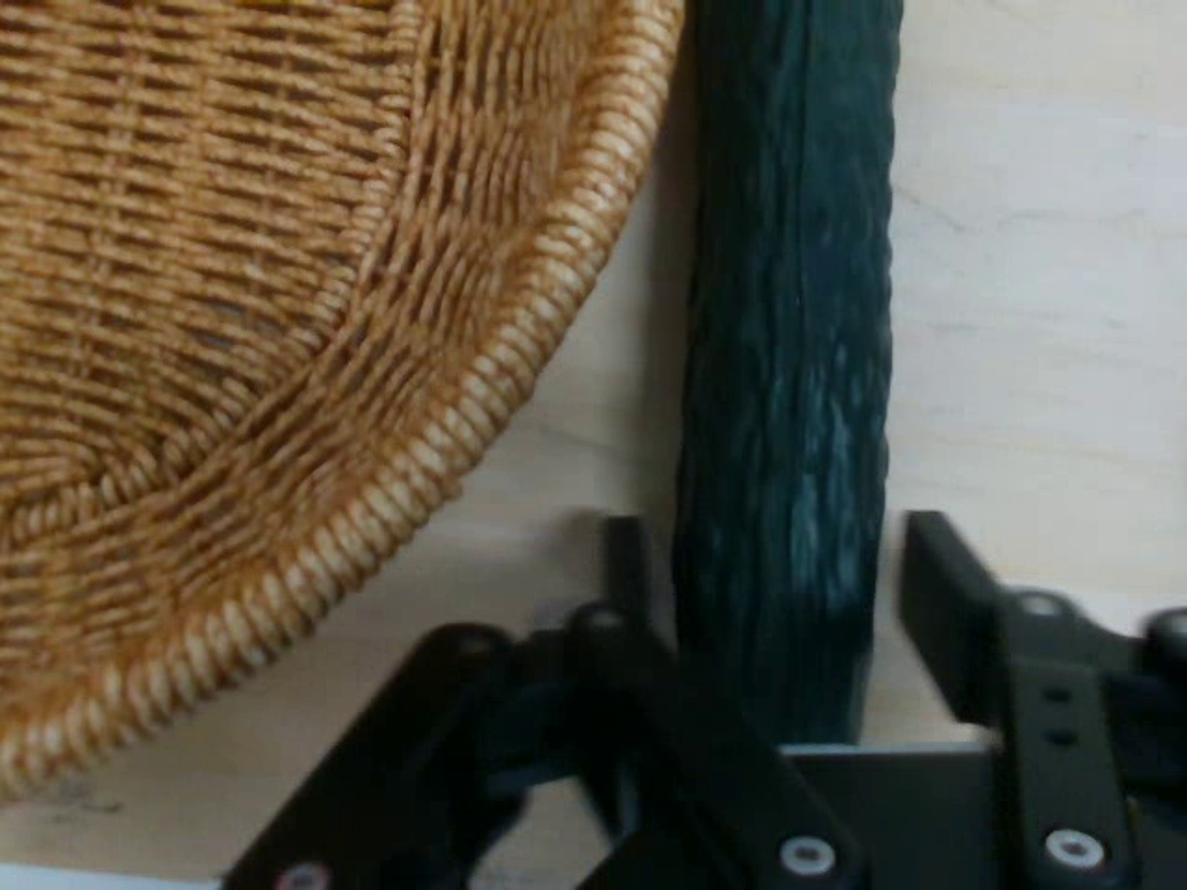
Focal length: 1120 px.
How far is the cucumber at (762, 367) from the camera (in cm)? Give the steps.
Real span ≈ 3.4 cm
Edges: (687, 365), (891, 373)
Span in the image = sqrt((891 - 687)^2 + (373 - 365)^2) = 204 px
Depth = focal length * real span / span in the image = 1120 * 3.4 / 204 = 18.7 cm
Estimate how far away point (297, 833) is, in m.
0.104
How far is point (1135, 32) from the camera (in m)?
0.236
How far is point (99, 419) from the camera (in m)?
0.204
